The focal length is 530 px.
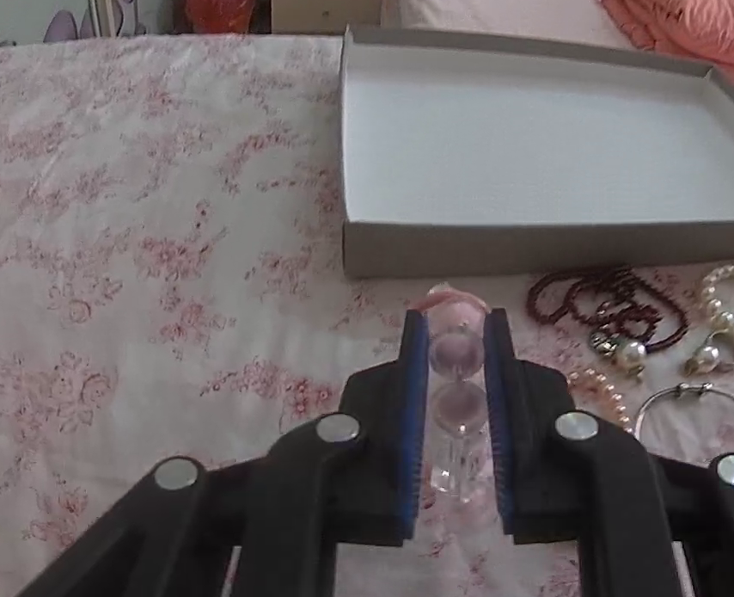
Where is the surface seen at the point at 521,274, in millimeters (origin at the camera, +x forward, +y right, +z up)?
(243, 73, 10)

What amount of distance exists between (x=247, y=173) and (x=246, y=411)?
142mm

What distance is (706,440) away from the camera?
185mm

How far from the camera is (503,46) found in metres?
0.35

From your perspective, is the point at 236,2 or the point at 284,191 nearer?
the point at 284,191

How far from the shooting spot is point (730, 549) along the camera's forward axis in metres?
0.05

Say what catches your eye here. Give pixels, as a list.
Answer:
- thin silver bangle (703, 411)

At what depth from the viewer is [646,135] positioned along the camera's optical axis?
32.6 centimetres

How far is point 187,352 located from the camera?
211 mm

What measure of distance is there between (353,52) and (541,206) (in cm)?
18.0

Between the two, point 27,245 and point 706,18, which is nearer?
point 27,245

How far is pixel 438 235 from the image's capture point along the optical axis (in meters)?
0.22

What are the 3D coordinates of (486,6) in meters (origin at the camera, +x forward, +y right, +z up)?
(1.200, 0.298, 0.756)

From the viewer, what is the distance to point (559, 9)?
1.24 metres

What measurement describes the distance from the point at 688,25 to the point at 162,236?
3.881 ft

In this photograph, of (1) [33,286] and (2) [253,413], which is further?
(1) [33,286]

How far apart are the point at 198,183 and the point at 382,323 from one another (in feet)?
0.43

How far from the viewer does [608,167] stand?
11.71 inches
